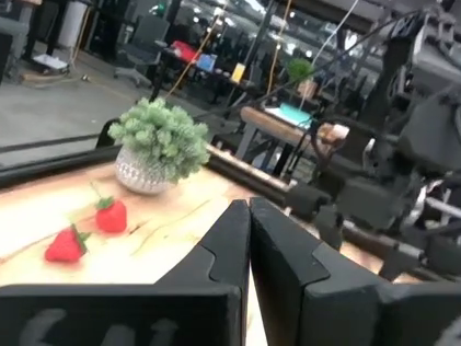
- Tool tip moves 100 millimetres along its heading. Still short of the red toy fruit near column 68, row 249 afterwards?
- yes
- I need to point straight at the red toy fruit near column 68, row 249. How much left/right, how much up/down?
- left: 152 millimetres, down: 150 millimetres
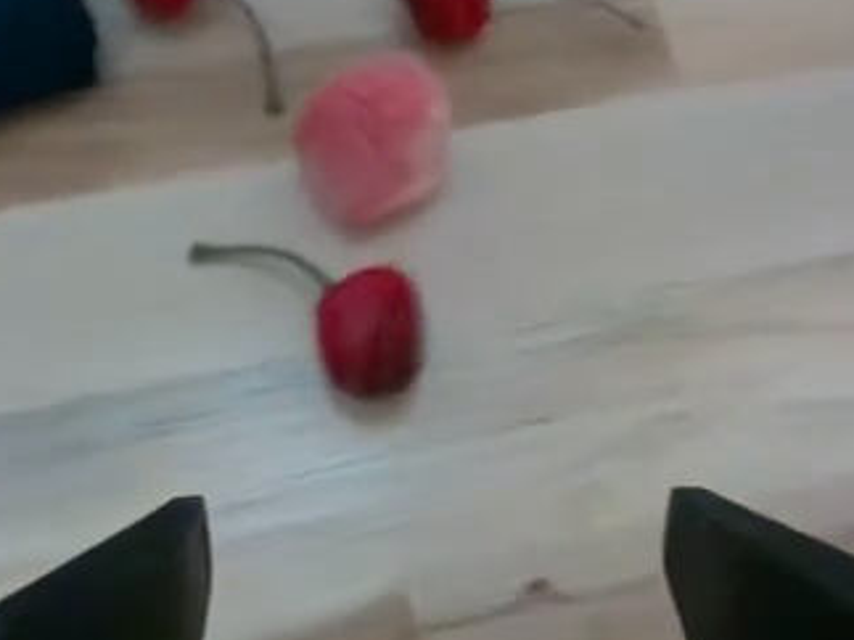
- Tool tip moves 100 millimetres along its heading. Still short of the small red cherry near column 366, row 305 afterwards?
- no
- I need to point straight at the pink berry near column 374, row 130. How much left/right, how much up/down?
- left: 7 millimetres, up: 45 millimetres
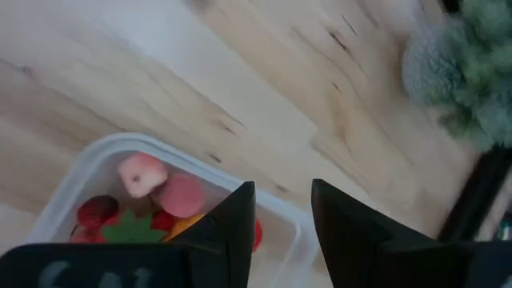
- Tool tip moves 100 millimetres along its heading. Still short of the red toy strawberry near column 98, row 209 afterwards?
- no
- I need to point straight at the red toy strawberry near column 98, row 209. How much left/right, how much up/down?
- left: 117 millimetres, down: 42 millimetres
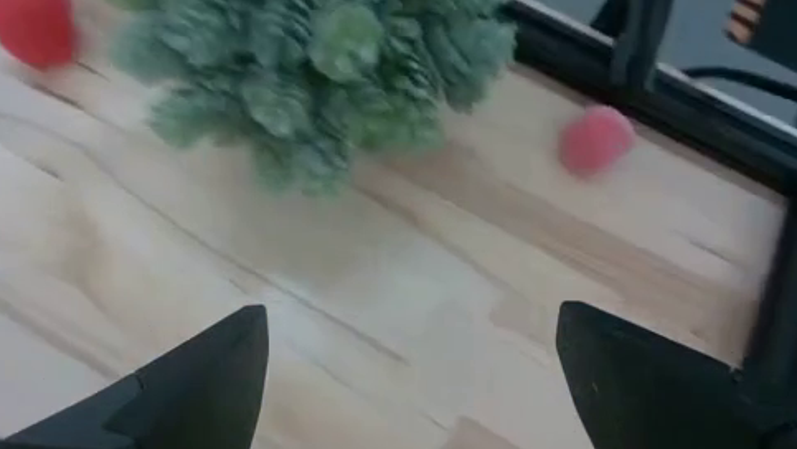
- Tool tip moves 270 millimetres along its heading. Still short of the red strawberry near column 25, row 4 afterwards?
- no
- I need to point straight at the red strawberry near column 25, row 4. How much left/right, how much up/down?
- left: 172 millimetres, up: 68 millimetres
